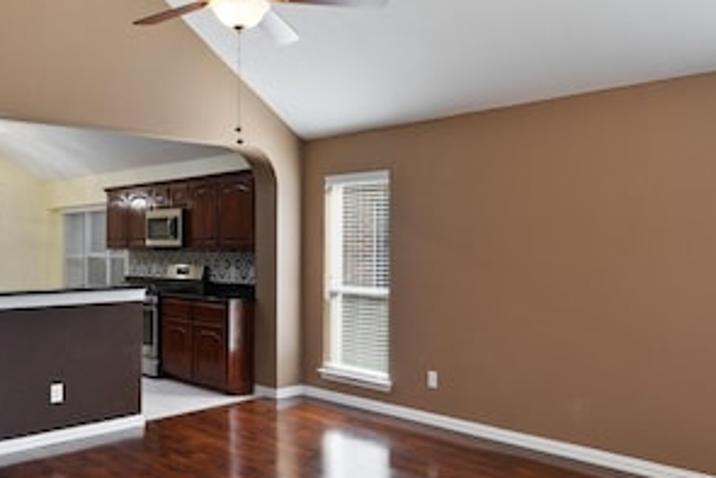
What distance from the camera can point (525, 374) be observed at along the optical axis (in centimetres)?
492

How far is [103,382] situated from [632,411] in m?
3.61

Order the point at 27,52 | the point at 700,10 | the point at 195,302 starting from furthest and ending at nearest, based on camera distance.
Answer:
the point at 195,302 → the point at 27,52 → the point at 700,10

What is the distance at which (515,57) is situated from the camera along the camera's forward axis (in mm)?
4431

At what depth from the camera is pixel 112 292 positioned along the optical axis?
5.14 metres

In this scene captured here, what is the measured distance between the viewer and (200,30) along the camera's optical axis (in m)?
5.17

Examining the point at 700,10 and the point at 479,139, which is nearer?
the point at 700,10

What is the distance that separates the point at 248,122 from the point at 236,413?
2.41 m

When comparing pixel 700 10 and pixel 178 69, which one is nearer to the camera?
pixel 700 10

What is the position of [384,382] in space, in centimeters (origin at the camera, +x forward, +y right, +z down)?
(579, 21, 118)

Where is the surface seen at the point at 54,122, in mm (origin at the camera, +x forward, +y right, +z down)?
(4492, -1963, -750)

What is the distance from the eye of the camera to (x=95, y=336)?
5.02 m

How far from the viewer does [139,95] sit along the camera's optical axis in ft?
16.1

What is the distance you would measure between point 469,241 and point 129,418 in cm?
285

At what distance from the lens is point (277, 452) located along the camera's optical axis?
474 centimetres

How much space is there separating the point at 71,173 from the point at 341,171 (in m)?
5.06

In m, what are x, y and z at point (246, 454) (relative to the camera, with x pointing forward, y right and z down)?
(4.68, -0.76, 1.45)

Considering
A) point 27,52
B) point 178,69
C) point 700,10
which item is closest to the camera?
point 700,10

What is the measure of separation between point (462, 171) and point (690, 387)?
2127 millimetres

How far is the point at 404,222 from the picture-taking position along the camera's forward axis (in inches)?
223

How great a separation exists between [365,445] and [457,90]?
2572 millimetres

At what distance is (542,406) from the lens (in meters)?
4.82
